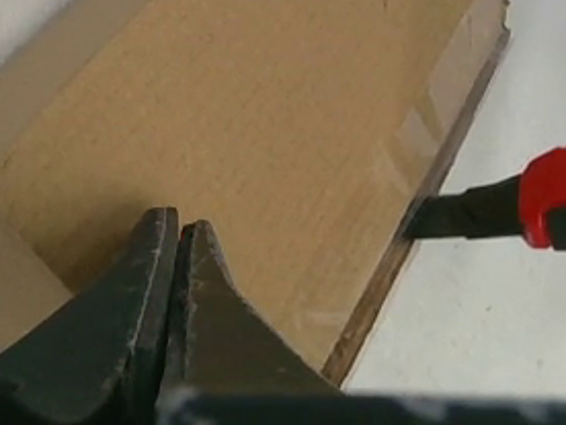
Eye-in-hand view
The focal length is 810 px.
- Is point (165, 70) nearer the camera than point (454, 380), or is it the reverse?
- Going with point (165, 70).
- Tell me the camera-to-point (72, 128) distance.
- Somewhere near 14.1cm.
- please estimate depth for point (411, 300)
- About 31.3cm from the camera.
